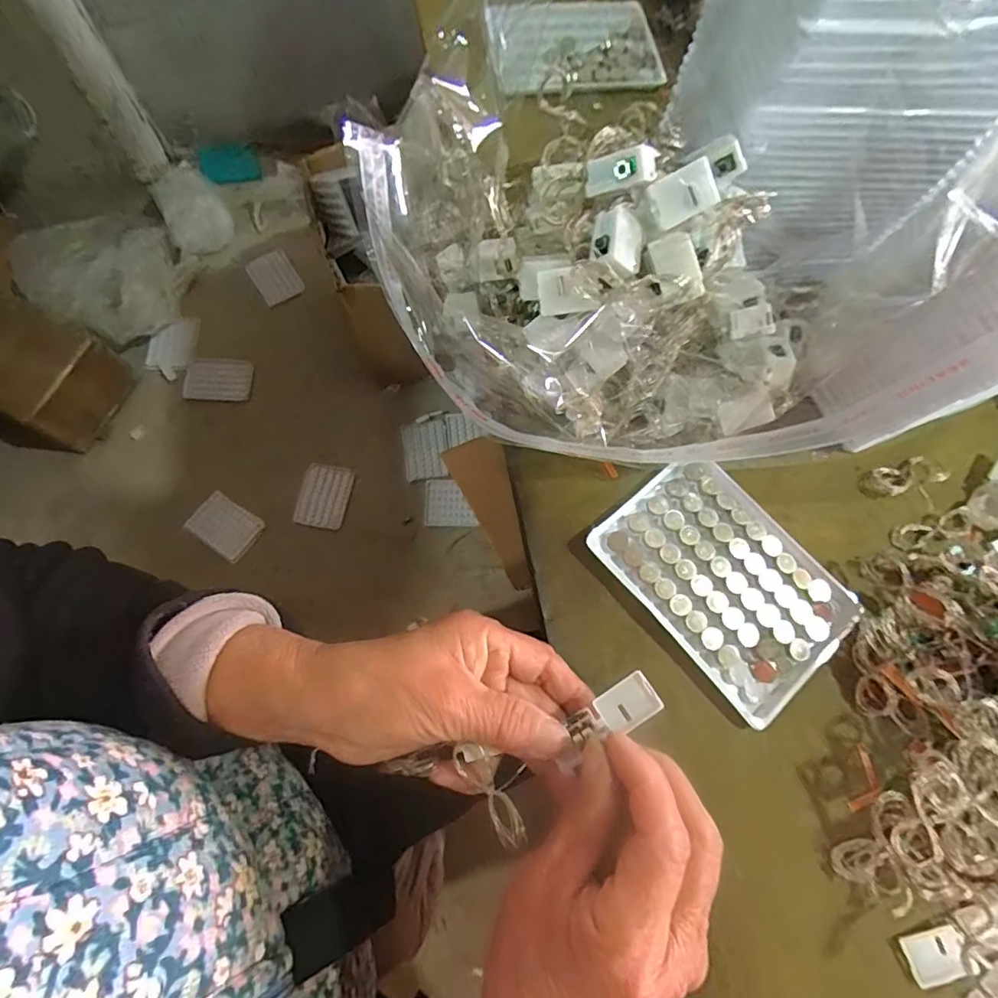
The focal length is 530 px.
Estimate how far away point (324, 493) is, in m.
1.069
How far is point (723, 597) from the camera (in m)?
0.285
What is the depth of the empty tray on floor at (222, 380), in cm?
116.9
